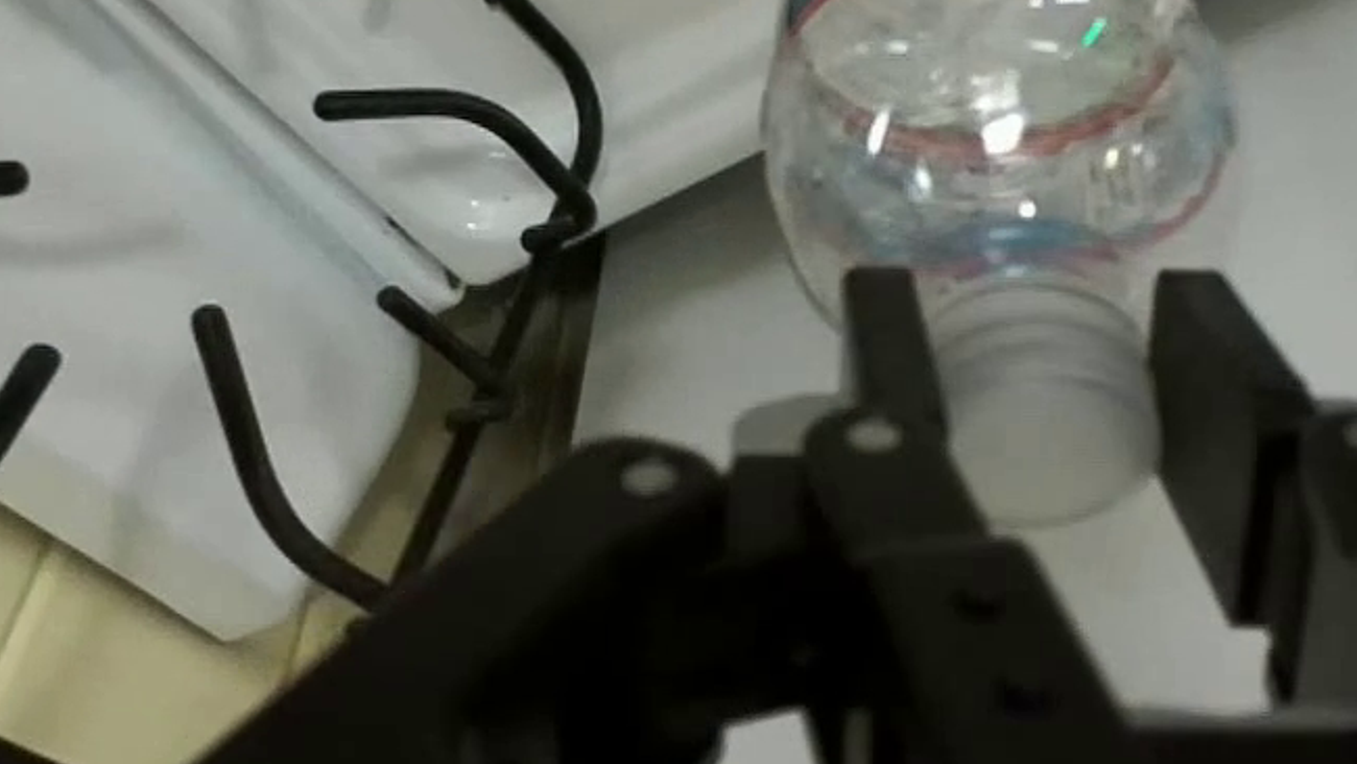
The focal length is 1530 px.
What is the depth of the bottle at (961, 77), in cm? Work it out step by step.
Actual size ≈ 5.9 cm
Opposite edges: (763, 133), (1195, 12)
Apparent size = √((1195 − 763)² + (133 − 12)²) = 449 px
Depth = focal length × actual size / apparent size = 1530 × 5.9 / 449 = 20.1 cm
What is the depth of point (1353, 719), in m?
0.098
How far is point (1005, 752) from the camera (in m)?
0.083
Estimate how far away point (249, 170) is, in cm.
44.0
